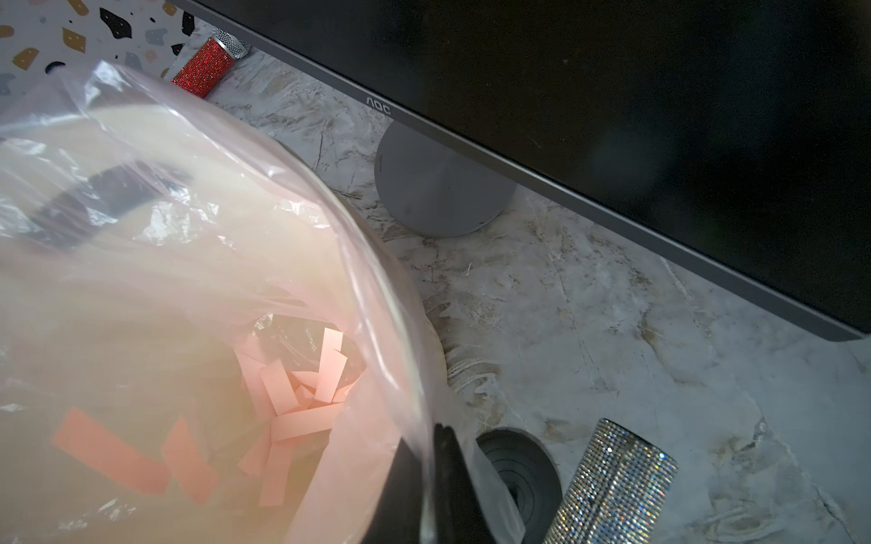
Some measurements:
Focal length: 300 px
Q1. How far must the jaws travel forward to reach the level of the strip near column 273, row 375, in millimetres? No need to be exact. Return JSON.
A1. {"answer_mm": 164}

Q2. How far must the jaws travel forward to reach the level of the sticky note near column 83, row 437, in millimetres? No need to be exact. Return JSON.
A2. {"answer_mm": 61}

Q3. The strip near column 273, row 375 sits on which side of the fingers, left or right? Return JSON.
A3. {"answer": "left"}

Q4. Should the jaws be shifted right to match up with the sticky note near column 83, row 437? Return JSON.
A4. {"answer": false}

